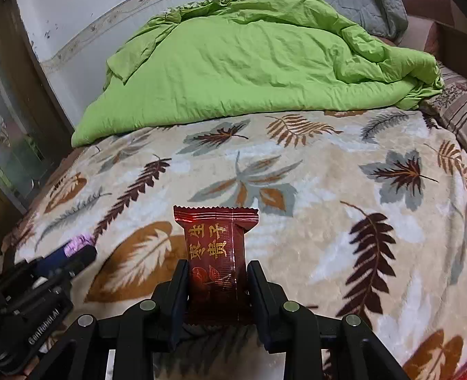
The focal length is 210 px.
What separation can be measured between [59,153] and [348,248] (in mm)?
1297

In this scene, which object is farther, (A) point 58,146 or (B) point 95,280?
(A) point 58,146

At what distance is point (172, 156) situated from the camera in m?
0.416

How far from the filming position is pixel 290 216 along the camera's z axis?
0.786 ft

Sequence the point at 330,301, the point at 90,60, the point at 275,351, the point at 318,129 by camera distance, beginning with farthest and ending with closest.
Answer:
the point at 90,60 > the point at 318,129 > the point at 330,301 > the point at 275,351

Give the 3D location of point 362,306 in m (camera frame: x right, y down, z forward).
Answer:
(0.118, 0.098, 0.141)

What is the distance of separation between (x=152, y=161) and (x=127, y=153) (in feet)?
0.372

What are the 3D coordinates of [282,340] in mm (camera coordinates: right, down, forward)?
(18, 52, 58)

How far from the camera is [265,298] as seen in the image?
0.078 metres

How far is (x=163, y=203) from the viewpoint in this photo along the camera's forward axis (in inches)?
12.31

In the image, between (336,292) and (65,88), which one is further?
(65,88)

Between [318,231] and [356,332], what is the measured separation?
16.9 centimetres

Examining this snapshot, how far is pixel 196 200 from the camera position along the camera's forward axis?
11.85 inches

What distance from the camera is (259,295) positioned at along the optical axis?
0.081 m

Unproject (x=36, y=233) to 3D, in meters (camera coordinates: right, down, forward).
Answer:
(-0.470, 0.089, 0.333)

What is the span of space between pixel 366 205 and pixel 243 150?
22.3 cm

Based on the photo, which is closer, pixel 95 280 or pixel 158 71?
pixel 95 280

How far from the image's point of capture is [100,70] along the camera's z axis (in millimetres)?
808

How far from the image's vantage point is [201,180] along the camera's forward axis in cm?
33.4

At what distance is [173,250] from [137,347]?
0.647 feet

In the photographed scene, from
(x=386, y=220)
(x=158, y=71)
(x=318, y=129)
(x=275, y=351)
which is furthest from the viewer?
(x=158, y=71)

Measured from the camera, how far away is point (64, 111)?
0.859 m

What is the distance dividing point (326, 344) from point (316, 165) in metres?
0.257
